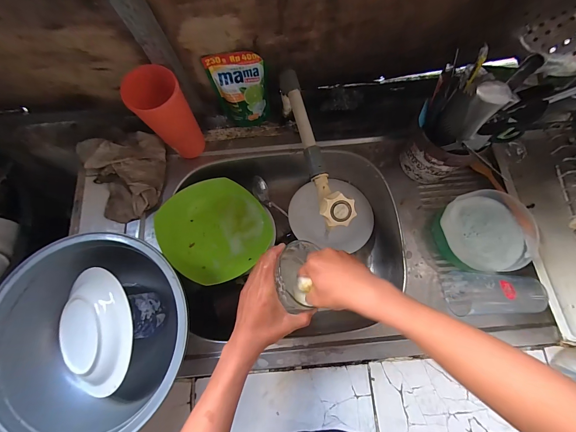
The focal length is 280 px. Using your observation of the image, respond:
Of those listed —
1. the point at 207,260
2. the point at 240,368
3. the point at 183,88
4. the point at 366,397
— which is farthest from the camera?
the point at 207,260

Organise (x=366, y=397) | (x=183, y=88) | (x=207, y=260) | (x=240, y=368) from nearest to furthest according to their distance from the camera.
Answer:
(x=240, y=368) < (x=366, y=397) < (x=183, y=88) < (x=207, y=260)

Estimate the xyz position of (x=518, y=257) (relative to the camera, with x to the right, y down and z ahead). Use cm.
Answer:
(40.0, 7.3, 48.2)

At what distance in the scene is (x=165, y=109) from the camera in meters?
0.445

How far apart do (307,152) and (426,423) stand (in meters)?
0.487

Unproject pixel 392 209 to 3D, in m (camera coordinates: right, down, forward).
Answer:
(0.219, -0.014, 0.577)

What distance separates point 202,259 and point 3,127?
22.81 inches

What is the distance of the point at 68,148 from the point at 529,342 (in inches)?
40.29

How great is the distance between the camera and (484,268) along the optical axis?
477 millimetres

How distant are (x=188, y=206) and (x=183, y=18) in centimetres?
33.1

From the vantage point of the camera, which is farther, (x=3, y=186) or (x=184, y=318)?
(x=3, y=186)

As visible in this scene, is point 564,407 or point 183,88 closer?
point 564,407

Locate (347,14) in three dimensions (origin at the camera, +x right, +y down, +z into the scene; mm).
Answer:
(94, -322, 441)

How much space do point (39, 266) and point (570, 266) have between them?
35.50 inches

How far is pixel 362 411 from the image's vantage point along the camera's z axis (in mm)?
456

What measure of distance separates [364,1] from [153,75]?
34.6cm

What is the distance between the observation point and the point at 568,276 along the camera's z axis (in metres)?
0.480

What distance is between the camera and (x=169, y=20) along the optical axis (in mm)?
411

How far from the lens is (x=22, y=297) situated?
1.481 feet

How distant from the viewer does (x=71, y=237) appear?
462 mm

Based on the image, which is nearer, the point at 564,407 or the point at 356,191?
the point at 564,407

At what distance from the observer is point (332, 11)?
434 millimetres

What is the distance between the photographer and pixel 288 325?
38.7 centimetres
